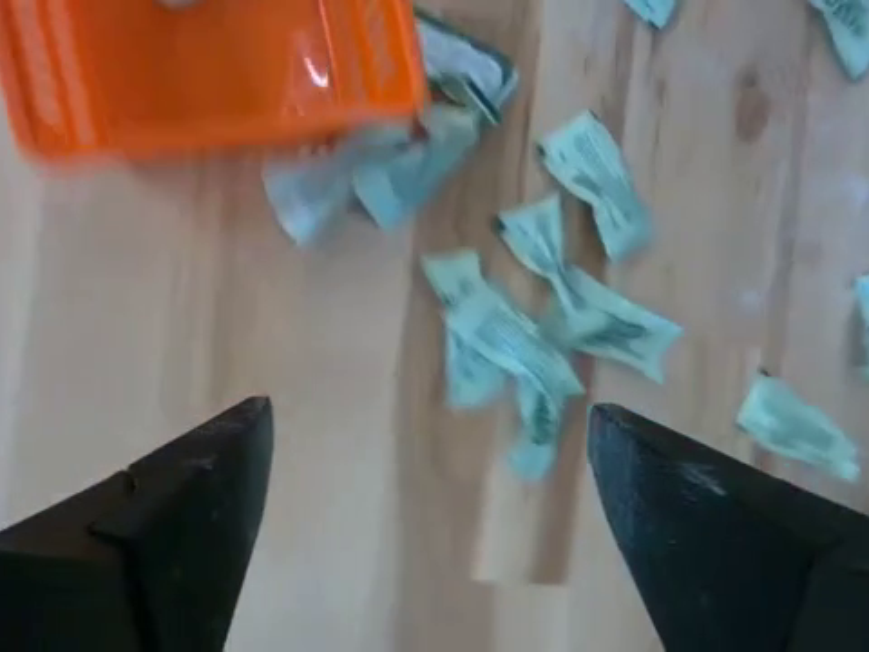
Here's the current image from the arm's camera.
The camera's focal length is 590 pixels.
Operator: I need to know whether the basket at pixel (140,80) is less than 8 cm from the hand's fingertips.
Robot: no
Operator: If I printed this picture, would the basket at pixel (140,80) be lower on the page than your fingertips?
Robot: no
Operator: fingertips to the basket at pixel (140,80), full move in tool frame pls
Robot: left by 9.8 cm / up by 6.9 cm / forward by 12.6 cm
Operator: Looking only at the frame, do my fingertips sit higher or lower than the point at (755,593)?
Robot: higher
